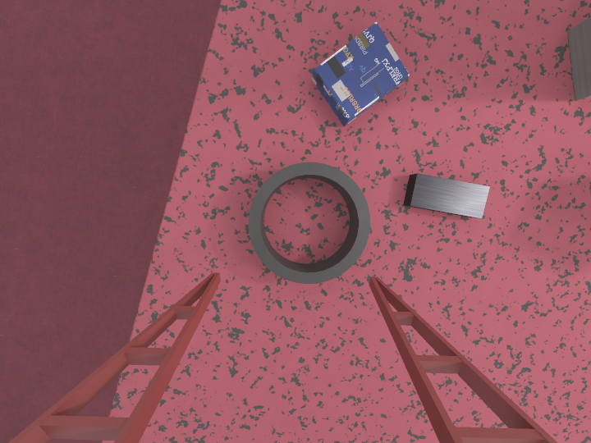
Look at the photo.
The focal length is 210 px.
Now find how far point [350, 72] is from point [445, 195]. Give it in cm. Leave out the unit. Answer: 12.5
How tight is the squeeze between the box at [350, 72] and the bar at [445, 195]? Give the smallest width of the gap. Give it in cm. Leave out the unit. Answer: 6.7
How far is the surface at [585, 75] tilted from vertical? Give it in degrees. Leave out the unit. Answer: 0
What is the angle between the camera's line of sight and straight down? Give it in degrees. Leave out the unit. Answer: 6
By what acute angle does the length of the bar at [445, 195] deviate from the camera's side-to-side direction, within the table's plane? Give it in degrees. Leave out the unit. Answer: 10
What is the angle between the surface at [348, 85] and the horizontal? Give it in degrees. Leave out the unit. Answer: 0
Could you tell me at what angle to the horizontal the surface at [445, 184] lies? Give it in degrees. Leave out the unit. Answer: 0
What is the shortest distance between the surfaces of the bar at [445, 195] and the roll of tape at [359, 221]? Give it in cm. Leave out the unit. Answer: 4.0
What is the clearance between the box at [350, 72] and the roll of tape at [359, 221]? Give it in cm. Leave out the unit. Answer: 3.9
